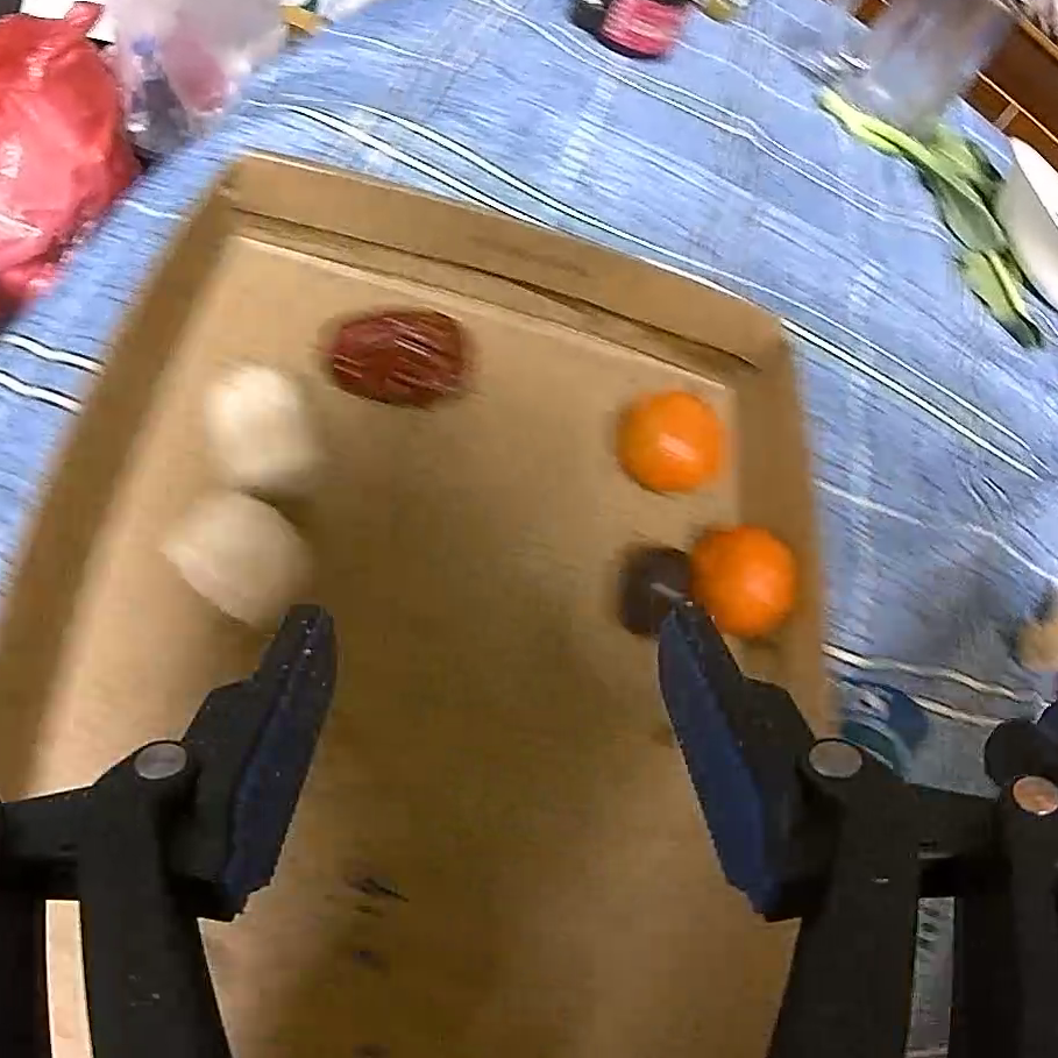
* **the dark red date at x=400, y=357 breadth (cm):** 2.9
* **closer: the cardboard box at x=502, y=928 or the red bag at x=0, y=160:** cardboard box
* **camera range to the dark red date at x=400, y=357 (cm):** 20.4
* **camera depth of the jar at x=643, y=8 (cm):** 35.1
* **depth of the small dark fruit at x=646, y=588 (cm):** 19.6
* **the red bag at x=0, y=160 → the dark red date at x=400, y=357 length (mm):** 464
